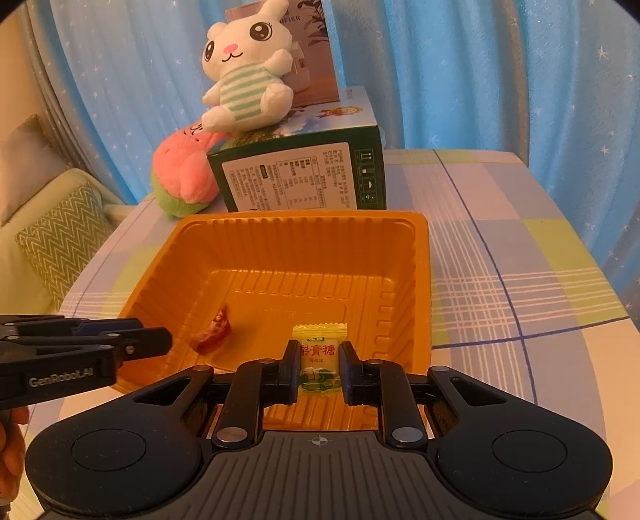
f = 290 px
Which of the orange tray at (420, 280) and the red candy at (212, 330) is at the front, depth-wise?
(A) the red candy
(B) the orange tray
(B) the orange tray
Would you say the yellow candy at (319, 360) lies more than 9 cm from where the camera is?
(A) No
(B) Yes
(B) Yes
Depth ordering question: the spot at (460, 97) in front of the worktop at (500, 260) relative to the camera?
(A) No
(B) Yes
(A) No
